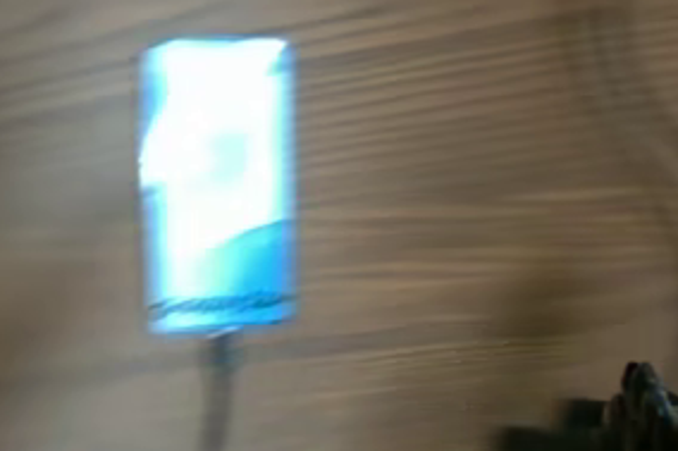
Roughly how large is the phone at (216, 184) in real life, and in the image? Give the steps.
Real size: about 16.1 cm
Endpoints: (214, 39), (219, 333)
Size in pixels = sqrt((219 - 214)^2 + (333 - 39)^2) = 294 px
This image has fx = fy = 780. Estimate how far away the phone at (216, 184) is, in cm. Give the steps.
Depth = focal length * real size / size in pixels = 780 * 16.1 / 294 = 42.7 cm
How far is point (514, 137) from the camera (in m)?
0.485
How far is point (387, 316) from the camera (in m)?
0.456
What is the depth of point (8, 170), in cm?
40.3
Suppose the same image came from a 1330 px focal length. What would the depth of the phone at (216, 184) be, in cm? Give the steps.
Depth = focal length * real size / size in pixels = 1330 * 16.1 / 294 = 72.8 cm
